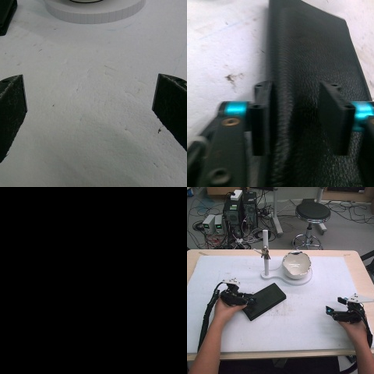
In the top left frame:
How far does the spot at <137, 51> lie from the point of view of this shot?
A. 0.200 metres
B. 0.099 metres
A. 0.200 metres
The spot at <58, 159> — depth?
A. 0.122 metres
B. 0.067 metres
A. 0.122 metres
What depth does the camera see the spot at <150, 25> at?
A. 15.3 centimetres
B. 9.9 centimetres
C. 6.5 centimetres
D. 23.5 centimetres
D. 23.5 centimetres
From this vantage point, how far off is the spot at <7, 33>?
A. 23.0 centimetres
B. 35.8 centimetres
A. 23.0 centimetres
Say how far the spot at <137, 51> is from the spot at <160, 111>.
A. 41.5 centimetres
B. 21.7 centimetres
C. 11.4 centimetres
C. 11.4 centimetres
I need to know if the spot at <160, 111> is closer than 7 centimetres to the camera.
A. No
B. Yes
A. No
